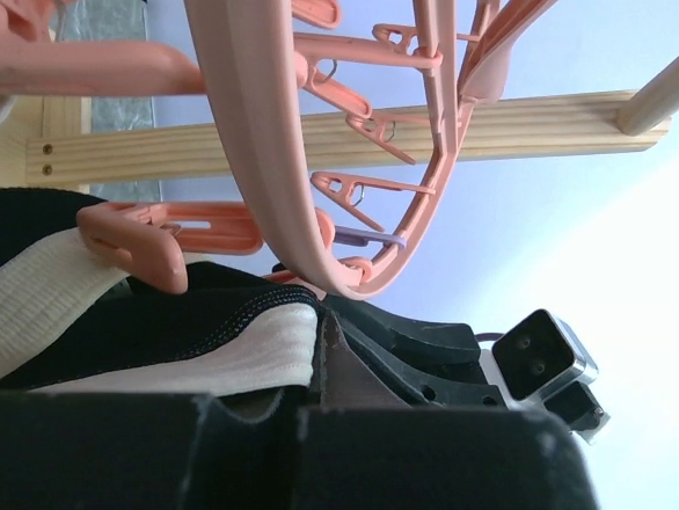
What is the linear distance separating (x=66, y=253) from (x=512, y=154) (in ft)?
1.12

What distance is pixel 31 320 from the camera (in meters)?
0.13

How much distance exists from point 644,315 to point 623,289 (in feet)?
0.16

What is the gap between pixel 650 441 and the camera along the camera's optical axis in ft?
2.23

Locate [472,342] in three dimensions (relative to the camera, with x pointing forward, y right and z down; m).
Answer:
(0.240, 0.070, 0.046)

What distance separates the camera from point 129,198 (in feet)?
2.05

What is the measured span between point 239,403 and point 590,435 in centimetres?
23.0

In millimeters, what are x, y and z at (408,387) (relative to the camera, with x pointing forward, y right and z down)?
(193, 29, 57)

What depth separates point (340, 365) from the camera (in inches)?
3.67

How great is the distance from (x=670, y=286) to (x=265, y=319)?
2.416 feet

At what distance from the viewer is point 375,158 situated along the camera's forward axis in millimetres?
395

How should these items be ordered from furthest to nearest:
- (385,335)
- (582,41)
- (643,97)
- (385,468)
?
(582,41) → (643,97) → (385,335) → (385,468)

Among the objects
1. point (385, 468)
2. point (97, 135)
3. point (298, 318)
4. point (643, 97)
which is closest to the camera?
point (385, 468)

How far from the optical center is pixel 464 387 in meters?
0.21

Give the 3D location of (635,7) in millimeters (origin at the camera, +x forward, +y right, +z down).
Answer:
(647, 421, -351)

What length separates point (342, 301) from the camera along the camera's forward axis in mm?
197

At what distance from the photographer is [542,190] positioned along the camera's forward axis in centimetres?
67.7

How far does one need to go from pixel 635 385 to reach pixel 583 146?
485 millimetres

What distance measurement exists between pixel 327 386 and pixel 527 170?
67.7cm

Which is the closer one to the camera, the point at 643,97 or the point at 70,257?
the point at 70,257

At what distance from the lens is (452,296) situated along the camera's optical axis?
0.71 m

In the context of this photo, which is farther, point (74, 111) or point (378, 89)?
point (378, 89)
